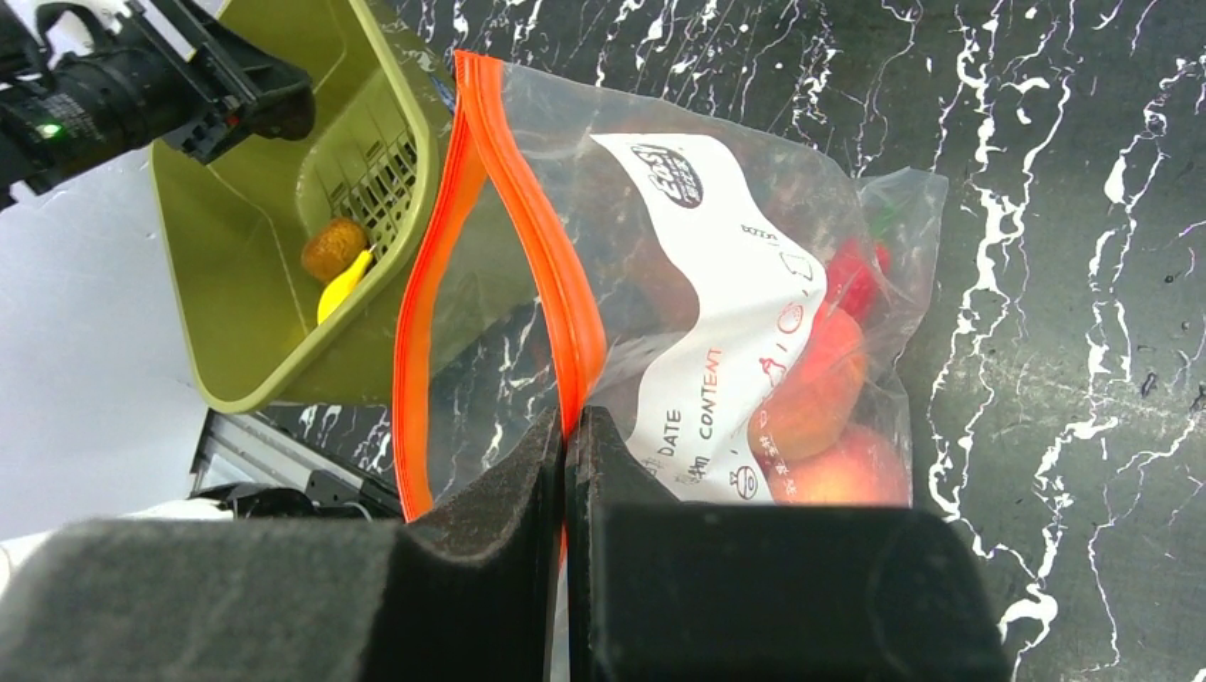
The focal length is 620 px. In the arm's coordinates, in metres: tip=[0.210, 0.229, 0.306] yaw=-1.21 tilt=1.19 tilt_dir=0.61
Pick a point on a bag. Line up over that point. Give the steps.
Bag: at (667, 276)
Where the gripper would land: (828, 465)
Gap right in the picture ~ 0.021 m, ignoring height (the point only appears left of the landing spot because of the viewpoint)
Gap up in the picture ~ 0.036 m
Picture right, in the arm's axes = (cos(yaw), sin(yaw)) = (cos(-1.21), sin(-1.21)) = (0.353, -0.936)
Picture up, in the arm's axes = (-sin(yaw), cos(yaw)) = (0.936, 0.353)
Move = gap right * picture right + gap up * picture up = 0.021 * (0.353, -0.936) + 0.036 * (0.936, 0.353) = (0.041, -0.007) m
Target = tip + move = (0.210, 0.229) + (0.041, -0.007) = (0.251, 0.222) m
Length of the move = sqrt(0.041**2 + (-0.007)**2) = 0.042 m
Lined up to begin with (within 0.02 m)? 0.042 >= 0.02, so no
